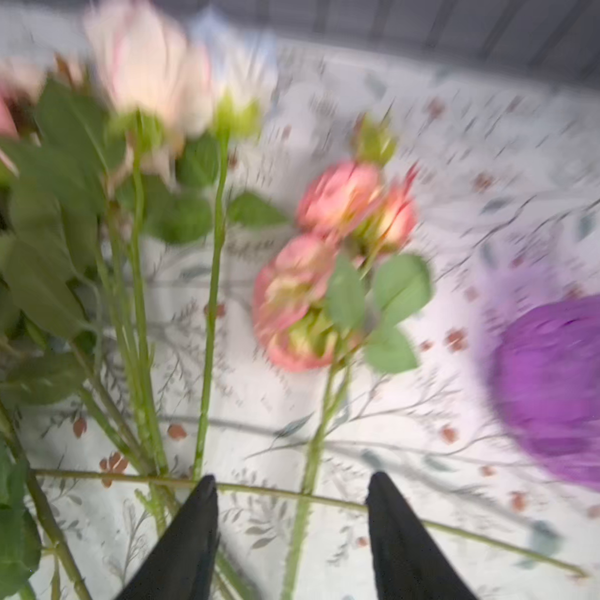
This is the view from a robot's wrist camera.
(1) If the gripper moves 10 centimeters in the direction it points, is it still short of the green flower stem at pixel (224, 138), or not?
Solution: yes
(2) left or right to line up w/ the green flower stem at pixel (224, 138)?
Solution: My answer: left.
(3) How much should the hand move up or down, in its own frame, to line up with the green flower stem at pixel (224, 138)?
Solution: You'd move 7.6 centimeters up.
